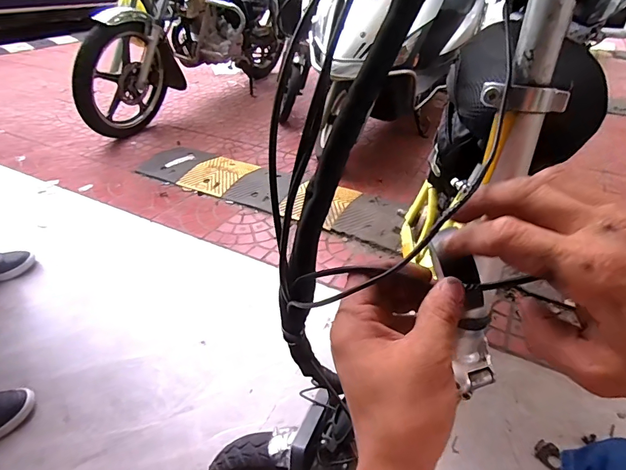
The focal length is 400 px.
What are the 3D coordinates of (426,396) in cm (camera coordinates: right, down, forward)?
(6.4, 9.1, 22.3)

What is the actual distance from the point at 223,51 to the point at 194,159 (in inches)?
35.14

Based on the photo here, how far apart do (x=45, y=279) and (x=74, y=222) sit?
250 mm

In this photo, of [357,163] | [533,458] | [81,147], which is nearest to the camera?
[533,458]

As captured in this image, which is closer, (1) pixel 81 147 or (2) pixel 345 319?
(2) pixel 345 319

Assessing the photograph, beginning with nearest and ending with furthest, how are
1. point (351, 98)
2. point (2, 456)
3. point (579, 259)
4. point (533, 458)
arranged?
1. point (579, 259)
2. point (351, 98)
3. point (533, 458)
4. point (2, 456)

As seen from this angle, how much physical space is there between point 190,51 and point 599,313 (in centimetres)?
250.4

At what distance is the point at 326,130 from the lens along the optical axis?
5.958 ft

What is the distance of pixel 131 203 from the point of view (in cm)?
158.7

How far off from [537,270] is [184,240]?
1.329m

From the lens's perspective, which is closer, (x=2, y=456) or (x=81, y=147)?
(x=2, y=456)

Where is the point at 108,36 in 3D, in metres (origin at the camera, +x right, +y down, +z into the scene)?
(-0.931, -0.901, 1.842)

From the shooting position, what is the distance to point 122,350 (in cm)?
109.4

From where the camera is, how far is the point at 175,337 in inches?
43.72

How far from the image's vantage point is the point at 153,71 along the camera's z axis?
2051 mm

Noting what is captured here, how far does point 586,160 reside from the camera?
6.269ft

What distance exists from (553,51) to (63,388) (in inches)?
46.76

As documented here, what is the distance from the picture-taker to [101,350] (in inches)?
43.49

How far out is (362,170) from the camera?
1783 mm

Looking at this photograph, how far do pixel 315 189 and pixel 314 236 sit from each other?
0.045 meters

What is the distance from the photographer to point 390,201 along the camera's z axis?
153.7cm

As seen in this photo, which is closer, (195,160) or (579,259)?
(579,259)

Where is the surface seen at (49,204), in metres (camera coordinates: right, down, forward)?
(-1.015, -0.116, 1.570)
